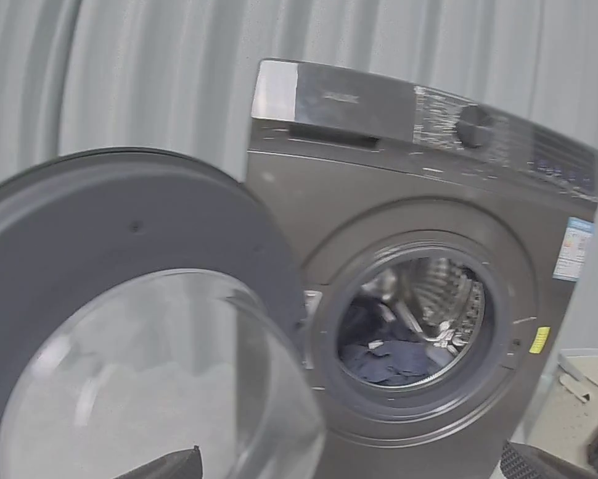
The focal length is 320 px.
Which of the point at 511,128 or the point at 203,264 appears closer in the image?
the point at 203,264

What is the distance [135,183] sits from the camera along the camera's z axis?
193mm

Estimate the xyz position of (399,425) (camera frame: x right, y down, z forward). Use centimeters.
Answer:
(17.8, 33.5, 49.8)

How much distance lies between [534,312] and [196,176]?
1.836 ft

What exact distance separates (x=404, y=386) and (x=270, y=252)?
43.4 centimetres

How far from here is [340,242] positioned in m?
0.45

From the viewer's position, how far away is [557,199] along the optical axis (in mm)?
414

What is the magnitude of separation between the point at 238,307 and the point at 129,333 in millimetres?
101

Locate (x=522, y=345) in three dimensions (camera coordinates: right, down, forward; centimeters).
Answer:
(40.3, 18.4, 47.0)

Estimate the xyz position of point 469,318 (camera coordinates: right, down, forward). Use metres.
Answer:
(0.320, 0.144, 0.537)

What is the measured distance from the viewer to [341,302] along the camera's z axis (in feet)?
1.50

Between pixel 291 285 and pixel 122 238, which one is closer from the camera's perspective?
pixel 122 238

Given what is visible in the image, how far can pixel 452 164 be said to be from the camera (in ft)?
1.34

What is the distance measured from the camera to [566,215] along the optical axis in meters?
0.42

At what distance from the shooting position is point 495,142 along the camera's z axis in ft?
1.31

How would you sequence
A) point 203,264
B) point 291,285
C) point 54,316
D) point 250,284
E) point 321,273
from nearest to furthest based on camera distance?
1. point 54,316
2. point 203,264
3. point 250,284
4. point 291,285
5. point 321,273

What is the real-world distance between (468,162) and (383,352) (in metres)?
0.38

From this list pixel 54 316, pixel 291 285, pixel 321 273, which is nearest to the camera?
pixel 54 316

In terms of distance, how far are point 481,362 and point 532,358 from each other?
111mm

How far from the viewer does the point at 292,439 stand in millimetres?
306

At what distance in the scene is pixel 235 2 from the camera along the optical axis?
2.646 feet

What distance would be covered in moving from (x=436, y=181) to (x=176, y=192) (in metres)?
0.34
